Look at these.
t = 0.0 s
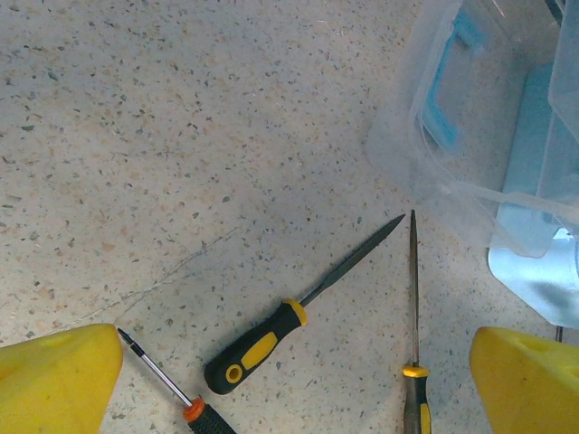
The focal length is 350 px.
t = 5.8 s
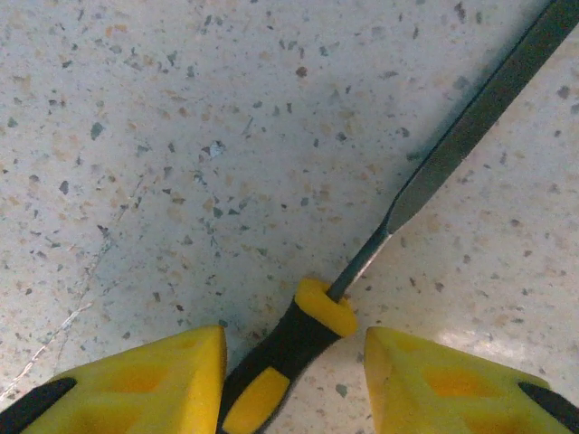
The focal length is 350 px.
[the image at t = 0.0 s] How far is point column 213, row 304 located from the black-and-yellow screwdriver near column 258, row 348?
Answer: Approximately 3.2 centimeters.
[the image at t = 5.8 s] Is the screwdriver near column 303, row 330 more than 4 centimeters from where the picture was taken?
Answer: Yes.
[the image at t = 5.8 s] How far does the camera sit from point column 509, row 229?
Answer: 8.4 centimeters.
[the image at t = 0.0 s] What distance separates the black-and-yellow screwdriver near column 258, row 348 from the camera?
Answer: Looks like 17.6 centimeters.
